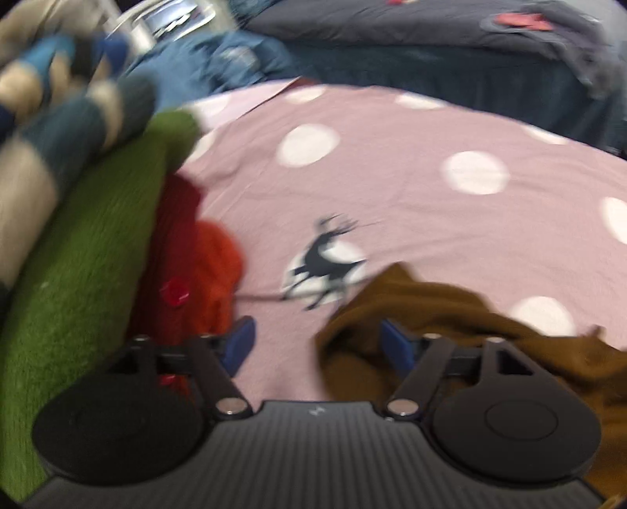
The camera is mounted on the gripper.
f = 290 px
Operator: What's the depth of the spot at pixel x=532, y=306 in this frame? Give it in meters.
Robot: Depth: 0.192 meters.
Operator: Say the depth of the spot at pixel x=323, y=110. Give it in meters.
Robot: It's 0.389 meters away.
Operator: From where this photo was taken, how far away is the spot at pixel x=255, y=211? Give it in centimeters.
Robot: Roughly 31.7 centimeters from the viewpoint.
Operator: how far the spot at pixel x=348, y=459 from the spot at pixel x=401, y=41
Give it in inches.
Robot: About 36.6 inches, straight-line.
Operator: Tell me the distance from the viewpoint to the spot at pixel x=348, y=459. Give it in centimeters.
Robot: About 4.5 centimeters.
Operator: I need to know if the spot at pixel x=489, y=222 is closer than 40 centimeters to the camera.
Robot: yes
